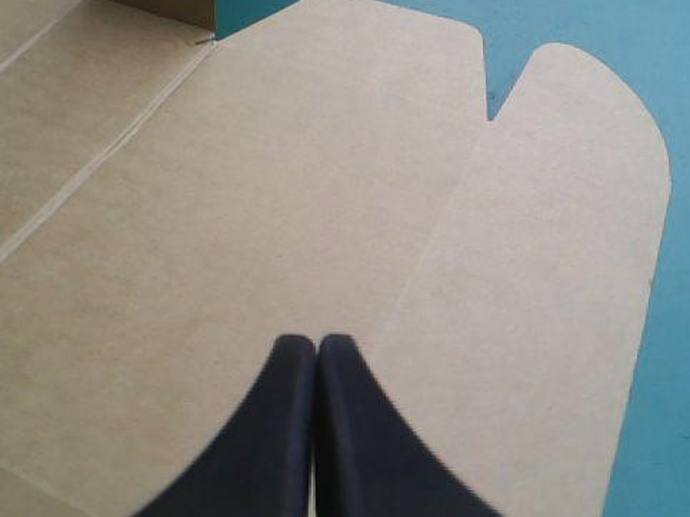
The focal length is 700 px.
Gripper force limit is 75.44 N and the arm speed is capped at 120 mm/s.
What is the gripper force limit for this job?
The gripper force limit is 75.44 N.
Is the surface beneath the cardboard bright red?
No, the surface beneath the cardboard is blue-teal.
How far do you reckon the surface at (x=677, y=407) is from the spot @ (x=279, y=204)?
0.202 m
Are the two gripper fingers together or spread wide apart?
The two dark fingers are close together, nearly shut.
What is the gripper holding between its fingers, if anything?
Nothing visible
